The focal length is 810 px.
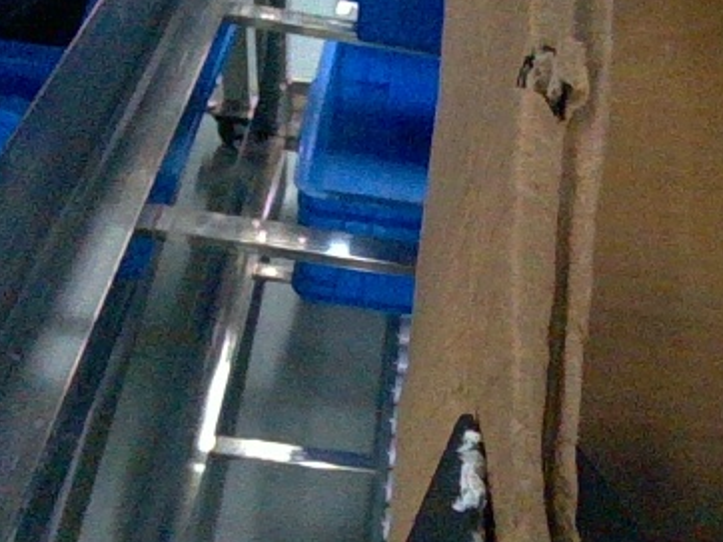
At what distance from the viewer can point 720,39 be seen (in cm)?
32.1

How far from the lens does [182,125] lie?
20.26 inches

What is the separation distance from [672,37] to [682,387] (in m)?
0.15

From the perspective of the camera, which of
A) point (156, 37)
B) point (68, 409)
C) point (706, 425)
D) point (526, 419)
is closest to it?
point (526, 419)

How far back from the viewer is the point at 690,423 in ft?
0.86

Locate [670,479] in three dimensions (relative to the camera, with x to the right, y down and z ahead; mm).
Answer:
(100, 67, 253)

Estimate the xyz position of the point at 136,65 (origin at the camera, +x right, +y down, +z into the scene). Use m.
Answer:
(-0.139, -0.128, 0.512)

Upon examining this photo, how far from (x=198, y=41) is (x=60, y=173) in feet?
0.57

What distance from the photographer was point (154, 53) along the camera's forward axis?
531 millimetres

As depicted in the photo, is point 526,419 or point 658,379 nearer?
point 526,419

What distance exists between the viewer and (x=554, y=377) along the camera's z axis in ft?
0.24

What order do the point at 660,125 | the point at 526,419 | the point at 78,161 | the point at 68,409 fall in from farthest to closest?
the point at 78,161 → the point at 68,409 → the point at 660,125 → the point at 526,419

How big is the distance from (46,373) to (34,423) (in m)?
0.03

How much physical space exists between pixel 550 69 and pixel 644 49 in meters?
0.27

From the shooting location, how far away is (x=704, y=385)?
0.876ft

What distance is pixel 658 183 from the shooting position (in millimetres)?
298

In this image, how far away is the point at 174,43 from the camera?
0.54 meters

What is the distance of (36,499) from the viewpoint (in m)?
0.34

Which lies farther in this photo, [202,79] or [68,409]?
[202,79]

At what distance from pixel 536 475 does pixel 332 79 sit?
0.91 metres

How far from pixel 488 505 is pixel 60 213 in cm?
38.6

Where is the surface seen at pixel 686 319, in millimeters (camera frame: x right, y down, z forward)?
(115, 17, 276)

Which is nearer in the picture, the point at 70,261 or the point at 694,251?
the point at 694,251
